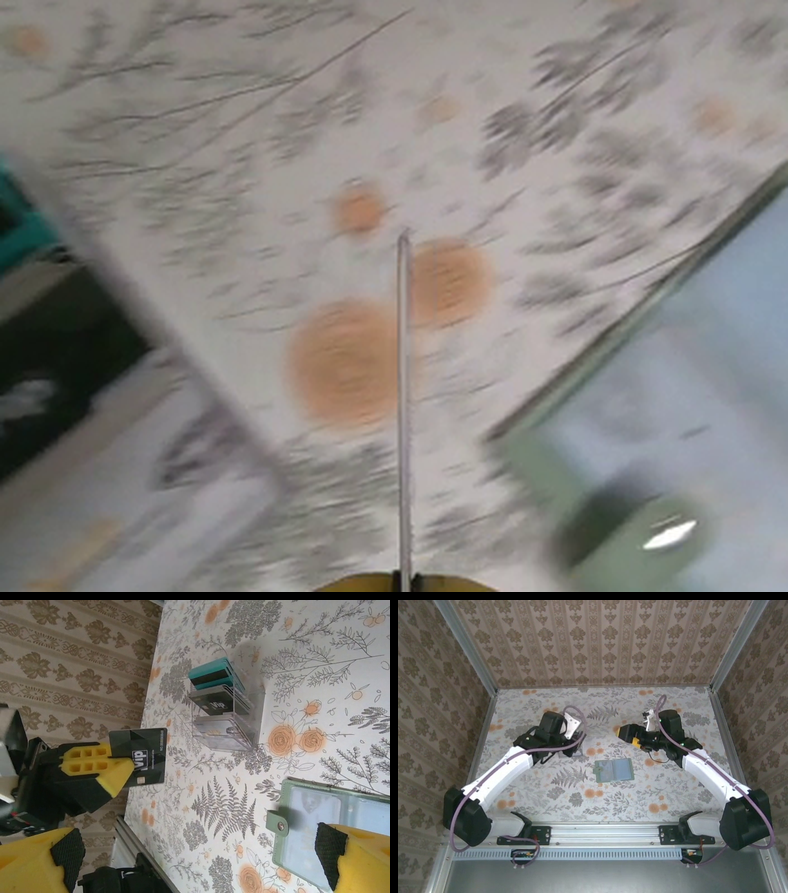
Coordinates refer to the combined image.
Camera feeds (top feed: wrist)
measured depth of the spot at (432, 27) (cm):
32.0
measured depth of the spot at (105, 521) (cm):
22.5
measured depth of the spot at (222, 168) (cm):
29.7
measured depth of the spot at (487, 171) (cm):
30.5
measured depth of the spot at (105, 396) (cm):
22.4
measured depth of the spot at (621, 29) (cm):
32.7
